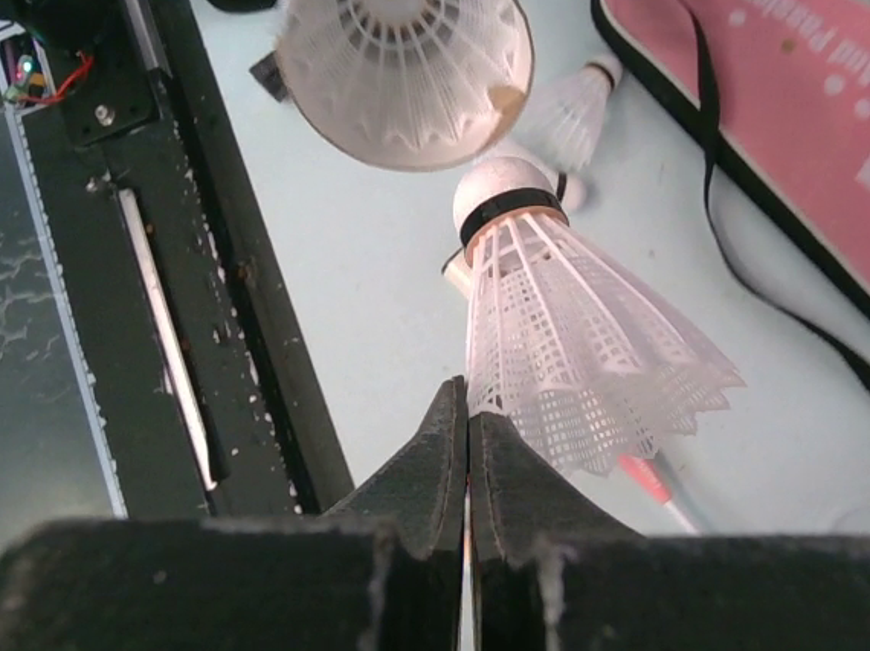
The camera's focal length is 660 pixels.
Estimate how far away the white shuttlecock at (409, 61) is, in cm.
16.5
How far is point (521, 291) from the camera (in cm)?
14.5
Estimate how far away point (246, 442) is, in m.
0.460
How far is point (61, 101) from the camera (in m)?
0.503
